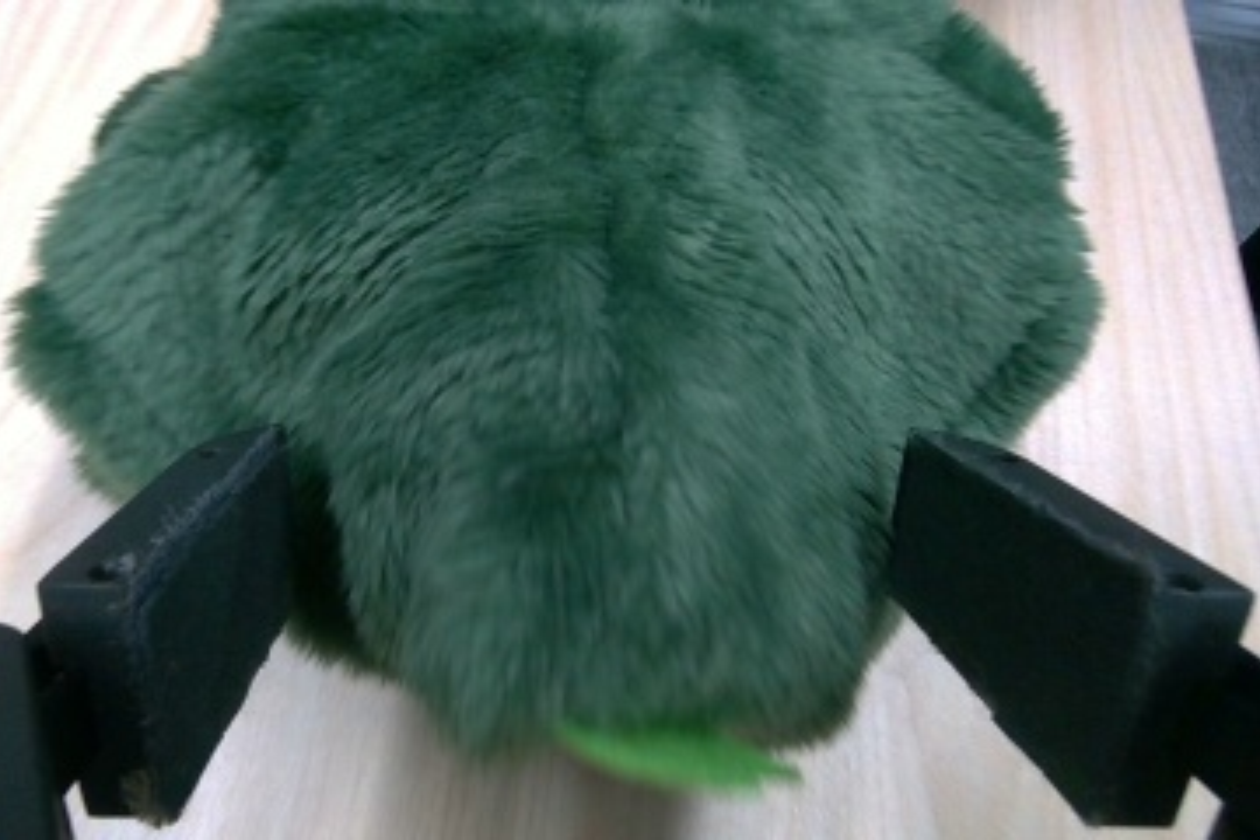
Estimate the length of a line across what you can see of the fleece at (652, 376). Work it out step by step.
True size ≈ 13.2 cm
Edge pixels: (19, 376), (1065, 376)
Size in the image = 1065 - 19 = 1046 px
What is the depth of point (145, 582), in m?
0.064
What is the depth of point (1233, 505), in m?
0.150
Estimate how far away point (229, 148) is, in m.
0.093
